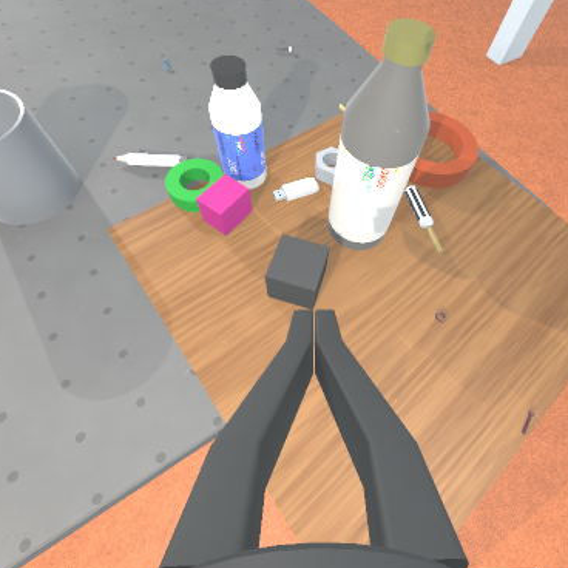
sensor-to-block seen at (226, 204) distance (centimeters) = 34
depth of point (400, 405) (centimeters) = 29
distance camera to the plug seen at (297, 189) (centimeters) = 38
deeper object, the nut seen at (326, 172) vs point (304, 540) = nut seen at (326, 172)
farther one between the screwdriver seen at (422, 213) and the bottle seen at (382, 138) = screwdriver
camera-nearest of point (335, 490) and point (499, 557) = point (335, 490)
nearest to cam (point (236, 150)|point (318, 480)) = point (318, 480)
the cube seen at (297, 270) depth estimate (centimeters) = 30
